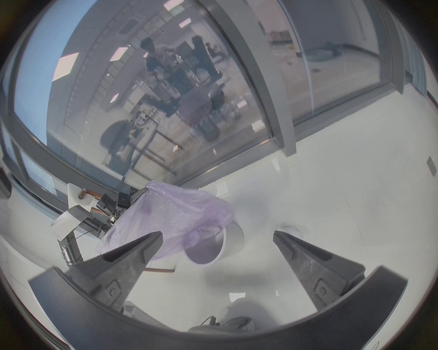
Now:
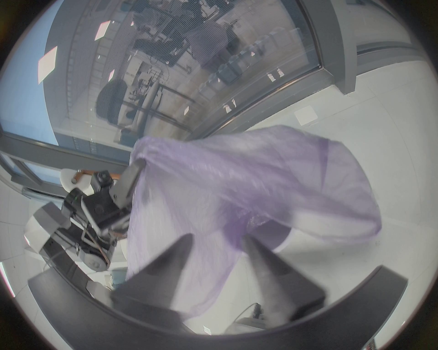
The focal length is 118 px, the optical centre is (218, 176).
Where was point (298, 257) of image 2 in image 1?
[243, 274]
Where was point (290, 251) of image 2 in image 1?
[237, 270]
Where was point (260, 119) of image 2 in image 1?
[224, 173]
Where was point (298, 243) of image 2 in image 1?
[242, 263]
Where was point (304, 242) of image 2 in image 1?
[247, 263]
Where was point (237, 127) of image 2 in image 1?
[207, 177]
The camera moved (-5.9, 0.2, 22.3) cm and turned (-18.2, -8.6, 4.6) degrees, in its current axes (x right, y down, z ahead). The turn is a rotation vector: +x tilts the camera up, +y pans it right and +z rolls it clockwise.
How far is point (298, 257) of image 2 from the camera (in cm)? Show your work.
Match in image 1: (243, 274)
Lens distortion: too large to triangulate
Estimated depth ~ 30.8 cm
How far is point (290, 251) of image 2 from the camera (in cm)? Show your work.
Match in image 1: (237, 270)
Lens distortion: too large to triangulate
Estimated depth ~ 33.2 cm
